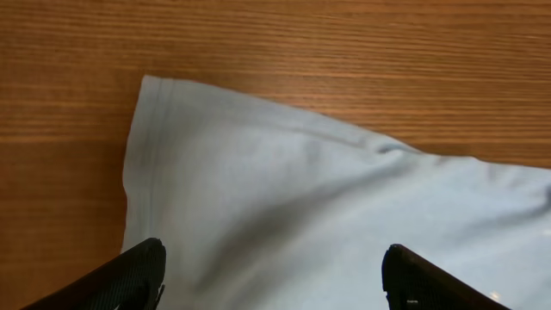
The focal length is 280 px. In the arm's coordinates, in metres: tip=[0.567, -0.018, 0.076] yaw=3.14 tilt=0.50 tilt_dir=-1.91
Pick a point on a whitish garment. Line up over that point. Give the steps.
Whitish garment: at (278, 194)
Going straight down, the gripper lands at: (252, 212)
Error right in the image ≈ 0.016 m
Error up in the image ≈ 0.011 m
Image right, in the arm's axes = (cos(yaw), sin(yaw)) = (cos(3.14), sin(3.14)) = (-1.000, 0.002)
Image up, in the arm's axes = (-sin(yaw), cos(yaw)) = (-0.002, -1.000)
Move = error right · image right + error up · image up = 0.016 · (-1.000, 0.002) + 0.011 · (-0.002, -1.000) = (-0.016, -0.011) m
Goal = tip + move = (0.567, -0.018) + (-0.016, -0.011) = (0.551, -0.029) m
Length of the move = √((-0.016)² + (-0.011)²) = 0.019 m
Lined up before moving (within 0.02 m)? 0.019 < 0.02, so yes
